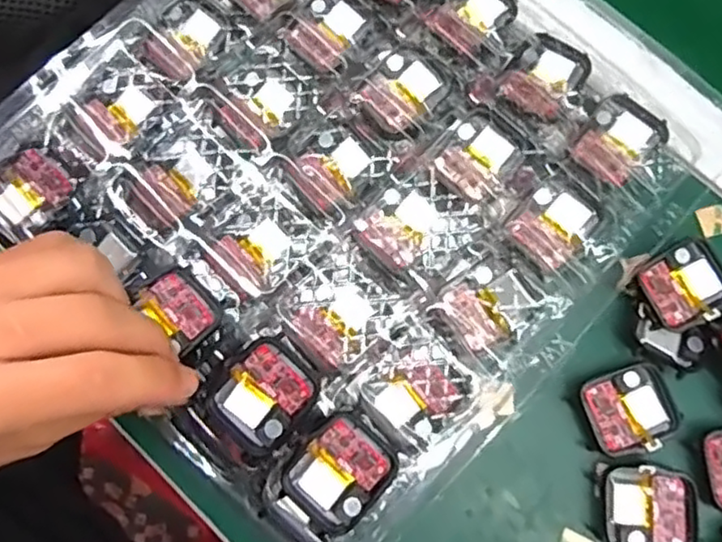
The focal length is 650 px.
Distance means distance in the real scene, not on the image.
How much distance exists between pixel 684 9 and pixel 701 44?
3.0 centimetres

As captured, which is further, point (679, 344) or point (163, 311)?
point (679, 344)

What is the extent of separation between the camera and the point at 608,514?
0.319 m

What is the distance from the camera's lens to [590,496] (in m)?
0.327

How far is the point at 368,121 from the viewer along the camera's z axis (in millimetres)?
323

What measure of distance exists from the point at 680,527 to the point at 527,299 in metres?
0.126

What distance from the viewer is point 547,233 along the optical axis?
31.7cm

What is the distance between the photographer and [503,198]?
1.053 feet

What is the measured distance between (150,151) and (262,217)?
0.064 meters

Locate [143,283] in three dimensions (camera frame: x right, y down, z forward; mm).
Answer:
(-97, 5, 286)

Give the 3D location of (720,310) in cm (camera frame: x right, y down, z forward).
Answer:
(17.2, 1.8, 32.5)

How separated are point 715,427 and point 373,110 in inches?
8.86

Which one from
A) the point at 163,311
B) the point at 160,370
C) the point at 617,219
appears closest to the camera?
the point at 160,370

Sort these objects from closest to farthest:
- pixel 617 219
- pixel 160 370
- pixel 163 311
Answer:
pixel 160 370 < pixel 163 311 < pixel 617 219

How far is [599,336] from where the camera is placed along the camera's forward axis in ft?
1.098

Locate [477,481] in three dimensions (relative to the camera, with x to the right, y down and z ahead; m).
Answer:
(0.055, 0.099, 0.323)

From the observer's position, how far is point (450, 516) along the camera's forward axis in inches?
12.61

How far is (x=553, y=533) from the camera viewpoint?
12.73 inches

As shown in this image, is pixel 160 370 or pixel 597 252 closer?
pixel 160 370

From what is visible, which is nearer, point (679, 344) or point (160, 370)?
point (160, 370)

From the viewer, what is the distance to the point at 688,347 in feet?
1.083

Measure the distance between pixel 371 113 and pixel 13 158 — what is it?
17.7cm
